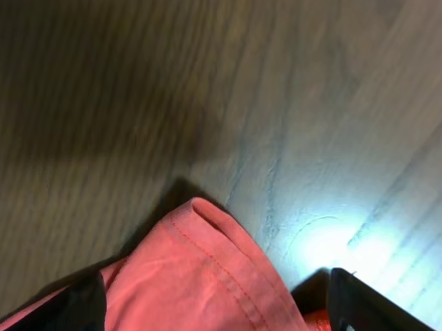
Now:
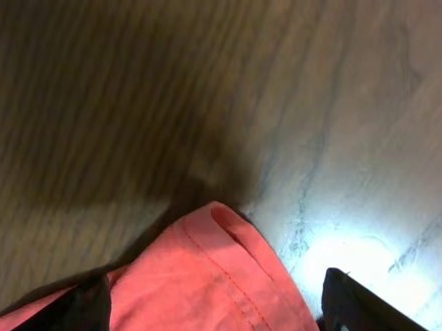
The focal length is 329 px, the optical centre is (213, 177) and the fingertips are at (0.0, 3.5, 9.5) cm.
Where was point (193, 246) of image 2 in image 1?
[181, 236]
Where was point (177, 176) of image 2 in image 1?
[163, 177]
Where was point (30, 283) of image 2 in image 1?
[45, 278]
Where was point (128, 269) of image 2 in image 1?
[127, 260]
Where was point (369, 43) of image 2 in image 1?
[313, 57]
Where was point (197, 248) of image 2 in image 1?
[184, 237]
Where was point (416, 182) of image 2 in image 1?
[363, 168]
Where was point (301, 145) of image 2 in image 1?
[264, 145]
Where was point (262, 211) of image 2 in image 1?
[237, 202]
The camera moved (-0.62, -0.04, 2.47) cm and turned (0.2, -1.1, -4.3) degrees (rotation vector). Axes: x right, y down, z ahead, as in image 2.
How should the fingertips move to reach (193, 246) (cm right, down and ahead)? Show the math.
Match in image 1: (181, 236)
Lens distortion: small, but there's too little parallax to triangulate reliably
Depth by eye: about 12.9 cm
Right of the camera = (x - centre x) * depth / focal length = (193 - 213) * 12.9 / 329 = -0.8 cm
Down from the camera = (y - centre y) * depth / focal length = (246 - 177) * 12.9 / 329 = 2.7 cm
From the fingertips = (right, down, depth) - fingertips = (-0.8, 2.7, 12.9) - (0.0, 3.5, 9.5) = (-0.8, -0.8, 3.4) cm
Between the fingers? no
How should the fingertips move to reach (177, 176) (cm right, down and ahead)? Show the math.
Match in image 1: (163, 177)
Lens distortion: small
With the camera's turn undone = (163, 177) rotated by (-0.2, 1.1, 4.3) degrees = (170, 175)
Disparity in x = 170 - 177 = -7 px, too small to triangulate
Depth by eye: about 12.7 cm
Right of the camera = (x - centre x) * depth / focal length = (177 - 213) * 12.7 / 329 = -1.4 cm
Down from the camera = (y - centre y) * depth / focal length = (176 - 177) * 12.7 / 329 = 0.0 cm
From the fingertips = (right, down, depth) - fingertips = (-1.4, 0.0, 12.7) - (0.0, 3.5, 9.5) = (-1.4, -3.5, 3.2) cm
Between the fingers? no
